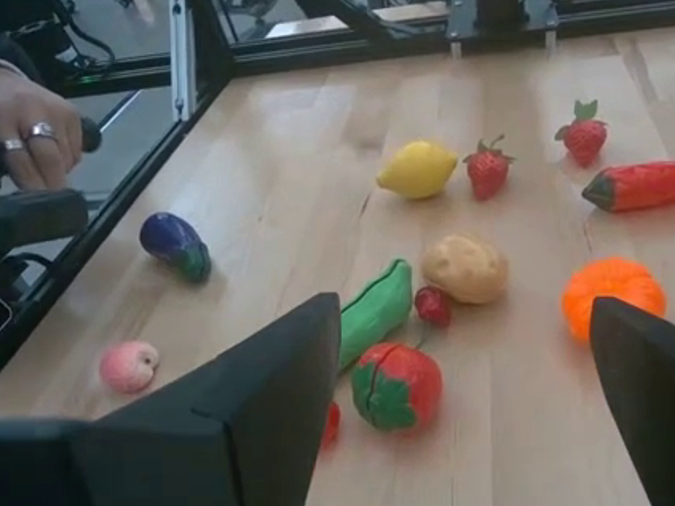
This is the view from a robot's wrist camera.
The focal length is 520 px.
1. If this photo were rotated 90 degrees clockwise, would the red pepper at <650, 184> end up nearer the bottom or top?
Bottom
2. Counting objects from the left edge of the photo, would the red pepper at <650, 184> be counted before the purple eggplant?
No
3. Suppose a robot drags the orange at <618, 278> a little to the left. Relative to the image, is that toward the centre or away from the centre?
Toward the centre
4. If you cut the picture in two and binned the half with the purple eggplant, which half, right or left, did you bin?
Left
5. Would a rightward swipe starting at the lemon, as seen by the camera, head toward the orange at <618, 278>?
Yes
